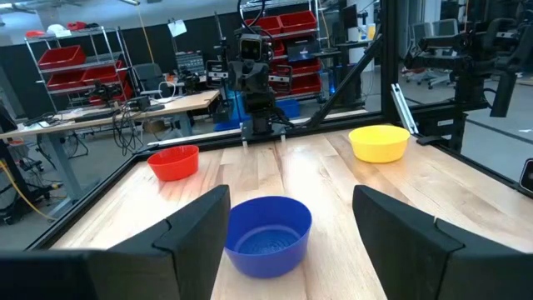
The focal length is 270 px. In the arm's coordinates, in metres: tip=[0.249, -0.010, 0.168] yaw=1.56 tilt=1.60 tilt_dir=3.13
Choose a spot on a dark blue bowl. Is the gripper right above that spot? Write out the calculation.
Dark blue bowl: pixel (266, 235)
Where the gripper would land: below the picture
Gap right in the picture ≈ -0.038 m
Gap up in the picture ≈ 0.225 m
Picture right, in the arm's axes = (cos(yaw), sin(yaw)) = (cos(1.56), sin(1.56)) = (0.011, 1.000)
Picture up, in the arm's axes = (-sin(yaw), cos(yaw)) = (-1.000, 0.011)
Move = gap right × picture right + gap up × picture up = -0.038 × (0.011, 1.000) + 0.225 × (-1.000, 0.011) = (-0.225, -0.036) m
Goal = tip + move = (0.249, -0.010) + (-0.225, -0.036) = (0.024, -0.046) m
Length of the move = √((-0.225)² + (-0.036)²) = 0.228 m
Lined up (within 0.02 m)? 0.228 ≥ 0.02, so no
